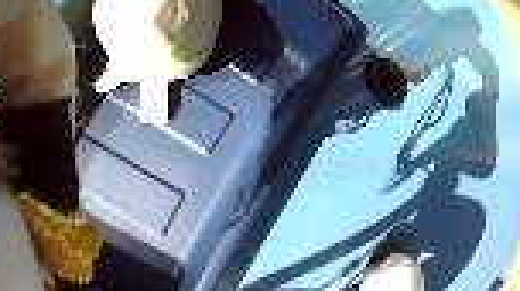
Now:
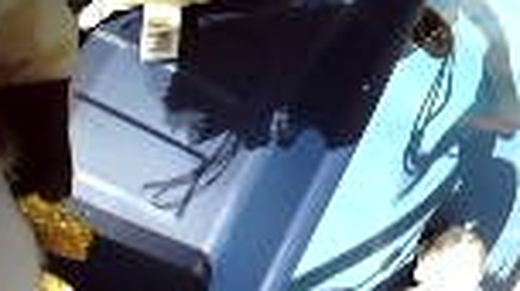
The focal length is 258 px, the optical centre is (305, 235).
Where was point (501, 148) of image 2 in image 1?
[470, 187]
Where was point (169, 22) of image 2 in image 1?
[159, 92]
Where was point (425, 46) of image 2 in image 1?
[383, 99]
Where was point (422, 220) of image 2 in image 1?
[372, 246]
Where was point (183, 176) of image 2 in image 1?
[166, 205]
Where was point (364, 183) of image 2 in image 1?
[313, 213]
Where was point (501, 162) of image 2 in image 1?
[465, 193]
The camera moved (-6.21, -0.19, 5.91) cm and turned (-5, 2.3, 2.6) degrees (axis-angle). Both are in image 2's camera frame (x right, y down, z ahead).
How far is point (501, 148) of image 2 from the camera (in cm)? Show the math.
In image 1: (470, 187)
Lens distortion: too large to triangulate
Estimated depth ~ 35.2 cm
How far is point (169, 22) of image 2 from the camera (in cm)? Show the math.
In image 1: (159, 92)
Lens distortion: too large to triangulate
Estimated depth ~ 12.9 cm
